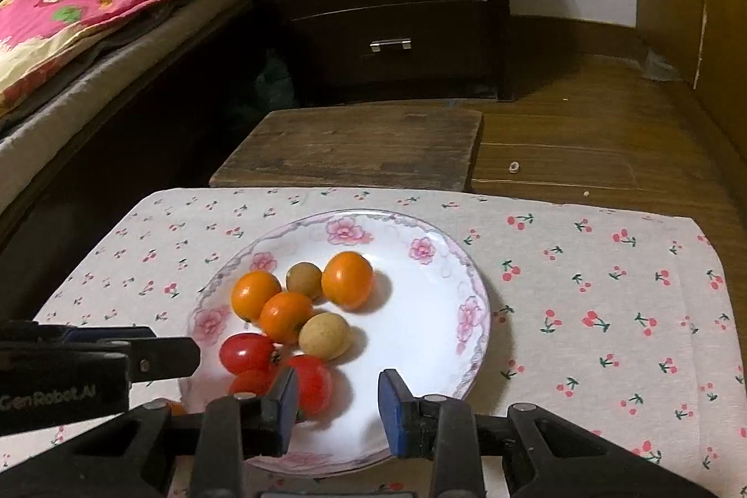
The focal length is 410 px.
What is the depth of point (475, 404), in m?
0.209
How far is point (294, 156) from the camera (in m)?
0.428
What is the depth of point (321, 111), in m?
0.484
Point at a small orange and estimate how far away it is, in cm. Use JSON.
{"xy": [255, 288], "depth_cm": 25.9}
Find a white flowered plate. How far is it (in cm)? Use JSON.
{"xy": [422, 323], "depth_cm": 24.4}
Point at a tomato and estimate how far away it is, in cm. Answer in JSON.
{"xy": [249, 350], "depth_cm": 23.4}
